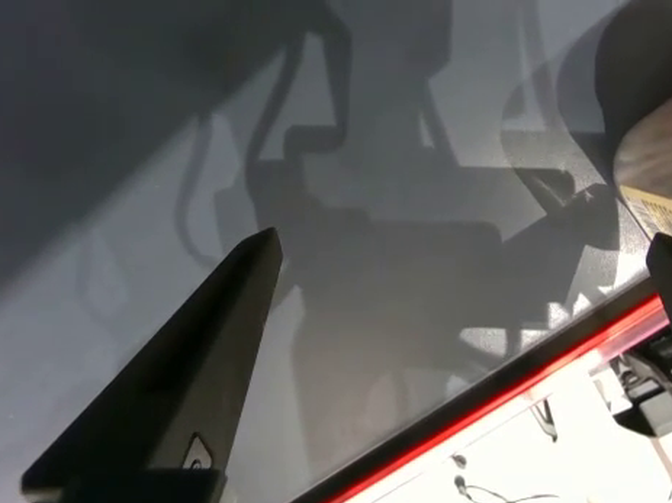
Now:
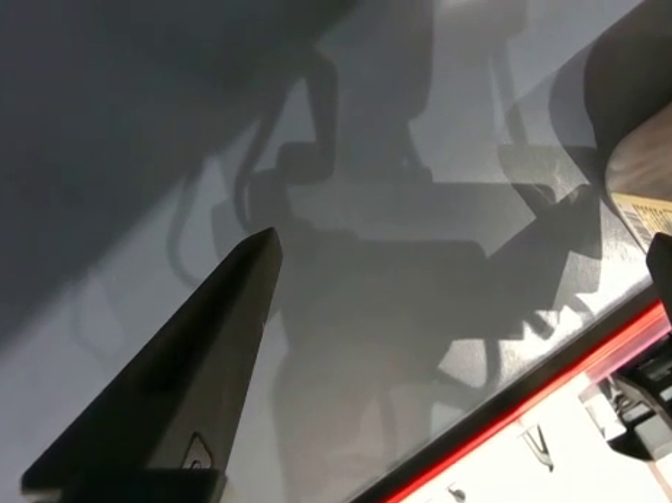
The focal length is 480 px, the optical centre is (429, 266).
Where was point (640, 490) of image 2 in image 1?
[642, 467]
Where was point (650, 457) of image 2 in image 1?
[654, 433]
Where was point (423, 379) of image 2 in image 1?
[449, 347]
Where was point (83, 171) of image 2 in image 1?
[88, 112]
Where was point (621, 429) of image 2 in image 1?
[628, 405]
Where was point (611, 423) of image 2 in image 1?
[618, 398]
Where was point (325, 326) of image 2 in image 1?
[347, 288]
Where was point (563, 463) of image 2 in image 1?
[566, 436]
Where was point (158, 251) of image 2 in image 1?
[170, 202]
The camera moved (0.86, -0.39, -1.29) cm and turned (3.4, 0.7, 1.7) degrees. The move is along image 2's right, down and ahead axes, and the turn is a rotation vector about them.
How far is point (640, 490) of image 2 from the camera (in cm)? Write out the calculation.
Match in image 1: (642, 467)
Lens distortion: small
Corrected for the turn = (642, 467) rotated by (-3.4, -0.7, -1.7) degrees = (647, 494)
Shift in x = 647 - 640 = 7 px, too small to triangulate
Depth by eye ≈ 94.4 cm
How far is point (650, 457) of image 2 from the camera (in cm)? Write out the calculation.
Match in image 1: (654, 433)
Lens distortion: small
Corrected for the turn = (654, 433) rotated by (-3.4, -0.7, -1.7) degrees = (657, 458)
Shift in x = 657 - 650 = 7 px, too small to triangulate
Depth by eye ≈ 92.4 cm
